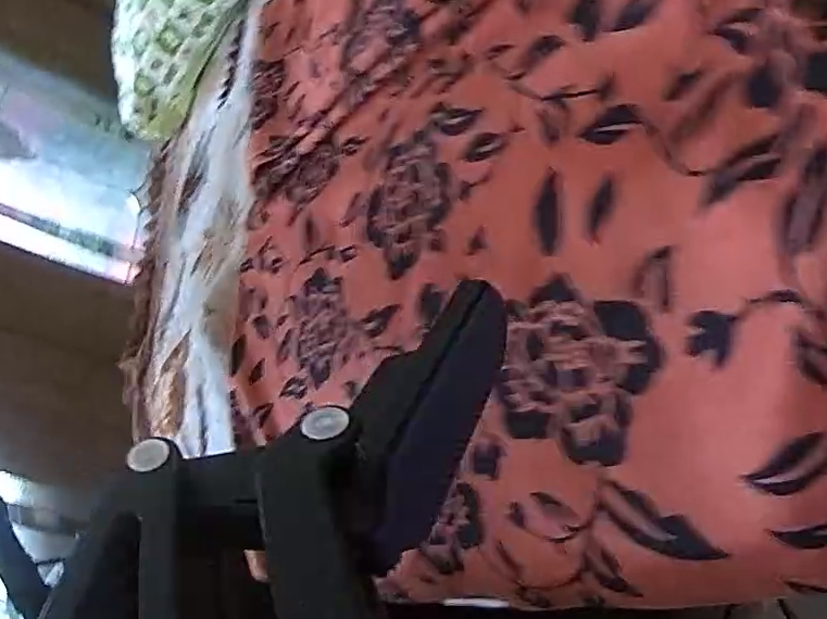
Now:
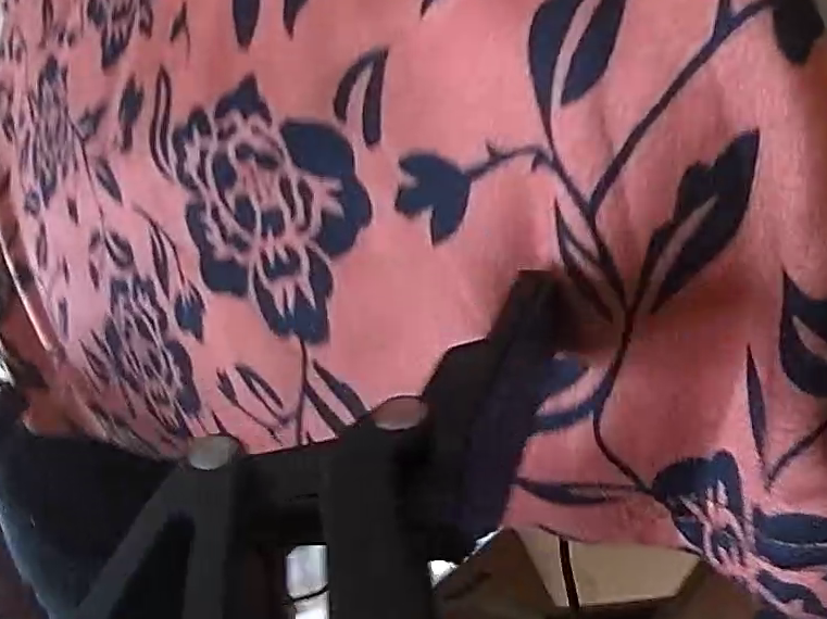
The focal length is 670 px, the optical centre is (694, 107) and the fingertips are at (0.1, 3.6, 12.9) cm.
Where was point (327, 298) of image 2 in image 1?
[628, 427]
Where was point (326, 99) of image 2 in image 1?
[627, 284]
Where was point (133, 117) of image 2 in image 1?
[434, 314]
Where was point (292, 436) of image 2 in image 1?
[579, 544]
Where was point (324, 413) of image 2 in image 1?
[617, 519]
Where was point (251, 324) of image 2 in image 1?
[553, 458]
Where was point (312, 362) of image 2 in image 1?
[606, 480]
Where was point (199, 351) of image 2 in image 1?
[492, 489]
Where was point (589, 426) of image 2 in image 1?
out of view
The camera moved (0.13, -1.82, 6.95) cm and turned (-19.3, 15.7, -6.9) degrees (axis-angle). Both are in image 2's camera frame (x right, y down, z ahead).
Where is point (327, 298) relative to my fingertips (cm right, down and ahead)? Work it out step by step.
Match in image 1: (628, 427)
Lens distortion: noticeable, but triangulation still works here
Corrected for the turn = (628, 427) rotated by (19.3, -15.7, 6.9) degrees = (422, 171)
Parallax in y = 171 − 298 = -127 px
Pixels from centre = 171 − 107 = 64 px
Depth = (focal length × move down − pixels from centre × move ahead) / parallax = (670 × (-1.82) − 64 × 6.95) / (-127) = (-1219.4 − 444.8) / (-127) = -1664.2 / (-127) = 13.1 cm
Right of the camera ≈ -8.3 cm
Down from the camera ≈ 4.3 cm
From the fingertips = (right, down, depth) − fingertips = (-8.3, 4.3, 13.1) − (0.1, 3.6, 12.9) = (-8.4, 0.7, 0.2) cm
Between the fingers? no
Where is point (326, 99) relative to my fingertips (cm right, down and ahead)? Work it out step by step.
Match in image 1: (627, 284)
Lens distortion: too large to triangulate
Estimated depth ≈ 13.5 cm
Right of the camera ≈ -8.3 cm
Down from the camera ≈ -0.2 cm
From the fingertips = (right, down, depth) − fingertips = (-8.3, -0.2, 13.5) − (0.1, 3.6, 12.9) = (-8.4, -3.8, 0.6) cm
Between the fingers? no
